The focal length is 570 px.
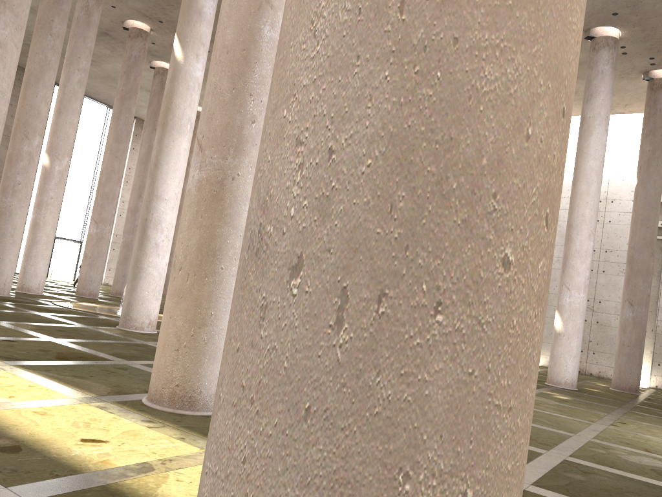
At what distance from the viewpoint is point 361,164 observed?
3.86 ft

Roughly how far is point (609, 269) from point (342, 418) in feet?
82.8

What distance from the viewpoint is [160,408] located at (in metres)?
5.81

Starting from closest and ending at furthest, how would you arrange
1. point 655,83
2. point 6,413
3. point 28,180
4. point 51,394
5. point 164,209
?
point 6,413
point 51,394
point 164,209
point 28,180
point 655,83

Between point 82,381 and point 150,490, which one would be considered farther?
point 82,381

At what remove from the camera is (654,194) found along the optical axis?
60.6 ft

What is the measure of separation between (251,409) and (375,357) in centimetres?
30

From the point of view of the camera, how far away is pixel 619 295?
2327 centimetres

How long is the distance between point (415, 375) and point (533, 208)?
1.47 feet

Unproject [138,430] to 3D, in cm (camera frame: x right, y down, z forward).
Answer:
(-166, 157, 494)

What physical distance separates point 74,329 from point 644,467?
9.73m

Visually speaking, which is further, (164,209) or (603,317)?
(603,317)

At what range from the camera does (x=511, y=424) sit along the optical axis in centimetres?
122

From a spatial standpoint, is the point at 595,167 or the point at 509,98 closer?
the point at 509,98

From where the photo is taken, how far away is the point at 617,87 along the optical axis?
20586 millimetres

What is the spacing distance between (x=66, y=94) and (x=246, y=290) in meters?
20.1

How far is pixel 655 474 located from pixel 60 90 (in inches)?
757

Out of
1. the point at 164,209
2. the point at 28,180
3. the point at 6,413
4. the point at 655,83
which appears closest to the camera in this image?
the point at 6,413

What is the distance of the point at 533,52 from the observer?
123cm

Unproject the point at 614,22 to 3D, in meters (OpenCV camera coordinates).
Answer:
(8.15, -6.48, 16.49)

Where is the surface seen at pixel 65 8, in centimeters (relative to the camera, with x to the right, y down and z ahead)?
(-767, -692, 1656)

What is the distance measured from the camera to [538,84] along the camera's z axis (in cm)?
124

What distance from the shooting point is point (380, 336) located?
1.13m
